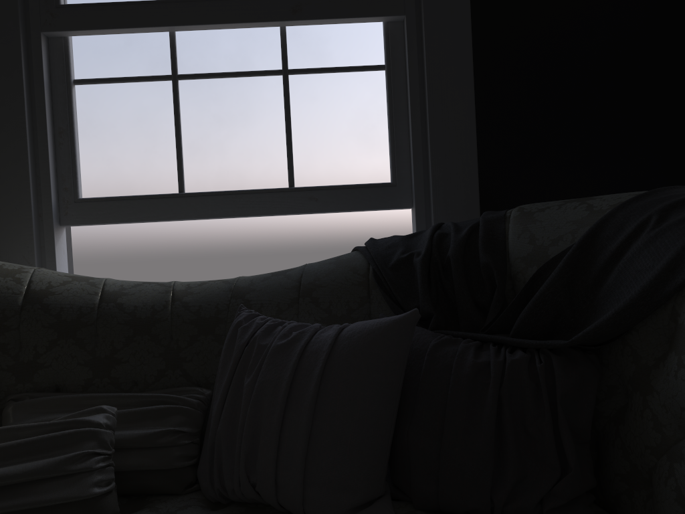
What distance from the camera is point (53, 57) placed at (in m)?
2.26

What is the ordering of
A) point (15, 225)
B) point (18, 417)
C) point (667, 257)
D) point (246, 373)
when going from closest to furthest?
1. point (667, 257)
2. point (246, 373)
3. point (18, 417)
4. point (15, 225)

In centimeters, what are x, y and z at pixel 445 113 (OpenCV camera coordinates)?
(39, -58, 221)

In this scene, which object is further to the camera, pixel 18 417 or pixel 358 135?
pixel 358 135

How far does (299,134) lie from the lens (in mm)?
2314

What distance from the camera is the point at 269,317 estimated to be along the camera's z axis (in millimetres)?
1548

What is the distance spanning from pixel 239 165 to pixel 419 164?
697mm

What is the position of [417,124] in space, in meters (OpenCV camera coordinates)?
(0.28, -0.55, 2.24)

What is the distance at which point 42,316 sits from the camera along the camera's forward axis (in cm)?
167

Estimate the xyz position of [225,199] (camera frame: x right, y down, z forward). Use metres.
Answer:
(-0.45, -0.27, 2.29)

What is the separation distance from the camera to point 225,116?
231cm

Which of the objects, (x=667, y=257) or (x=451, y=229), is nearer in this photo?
(x=667, y=257)

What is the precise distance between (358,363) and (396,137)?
123 cm

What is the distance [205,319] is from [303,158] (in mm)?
874

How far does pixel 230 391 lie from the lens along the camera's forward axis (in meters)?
1.43

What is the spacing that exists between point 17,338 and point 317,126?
1.29 m

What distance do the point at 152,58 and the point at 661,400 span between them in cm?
207

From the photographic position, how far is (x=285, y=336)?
1.42m

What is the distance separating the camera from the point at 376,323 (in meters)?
1.36

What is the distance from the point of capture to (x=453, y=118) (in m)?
2.22

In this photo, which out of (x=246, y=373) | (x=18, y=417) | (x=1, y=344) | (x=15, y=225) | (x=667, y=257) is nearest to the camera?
(x=667, y=257)

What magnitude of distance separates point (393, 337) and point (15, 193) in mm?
1640
